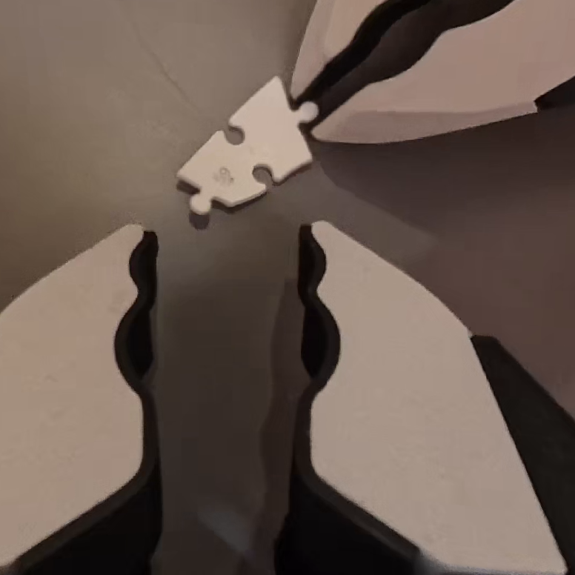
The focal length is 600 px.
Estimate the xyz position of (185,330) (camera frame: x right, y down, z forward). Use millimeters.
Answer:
(-27, 11, 151)

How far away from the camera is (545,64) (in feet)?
0.431

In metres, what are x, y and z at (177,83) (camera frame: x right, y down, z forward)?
(-0.031, -0.057, 0.163)

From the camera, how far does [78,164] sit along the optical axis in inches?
5.98

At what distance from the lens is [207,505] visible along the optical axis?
14.4 centimetres

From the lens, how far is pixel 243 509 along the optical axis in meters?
0.146

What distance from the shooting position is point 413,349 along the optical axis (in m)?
0.093

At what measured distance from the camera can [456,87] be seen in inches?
5.51

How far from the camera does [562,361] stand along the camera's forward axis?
174 mm

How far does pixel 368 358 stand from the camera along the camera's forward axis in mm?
91

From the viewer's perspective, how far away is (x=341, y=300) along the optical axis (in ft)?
0.337
